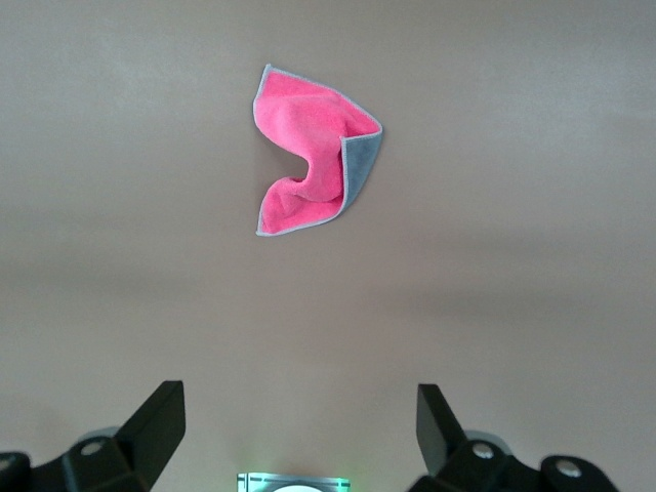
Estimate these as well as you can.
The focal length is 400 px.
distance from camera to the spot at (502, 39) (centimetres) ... 50.4
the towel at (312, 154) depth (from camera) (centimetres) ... 47.5
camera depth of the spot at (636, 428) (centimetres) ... 65.8
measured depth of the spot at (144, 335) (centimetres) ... 61.5
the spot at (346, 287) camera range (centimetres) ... 59.3
